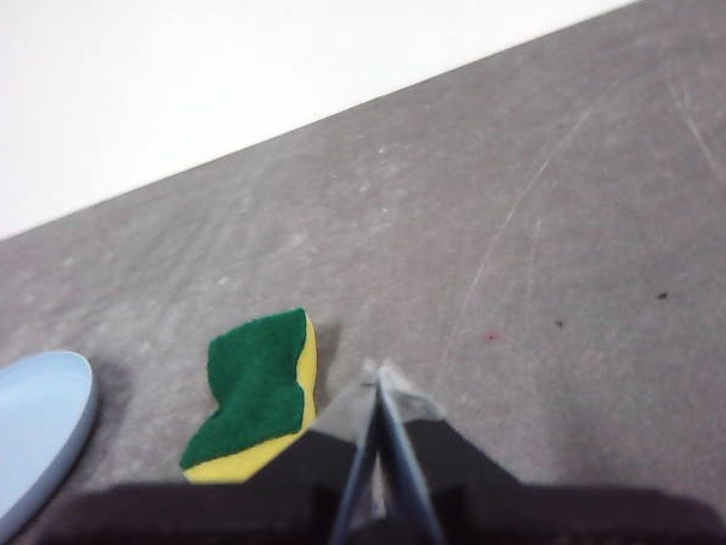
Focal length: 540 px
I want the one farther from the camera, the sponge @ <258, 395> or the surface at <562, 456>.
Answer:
the sponge @ <258, 395>
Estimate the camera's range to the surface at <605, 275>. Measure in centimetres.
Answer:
approx. 30.5 cm
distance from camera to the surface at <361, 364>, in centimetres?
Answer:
approx. 32.7 cm
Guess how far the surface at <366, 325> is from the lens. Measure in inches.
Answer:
approx. 14.0 in
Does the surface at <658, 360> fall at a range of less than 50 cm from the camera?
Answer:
yes
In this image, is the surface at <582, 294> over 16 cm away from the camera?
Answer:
yes
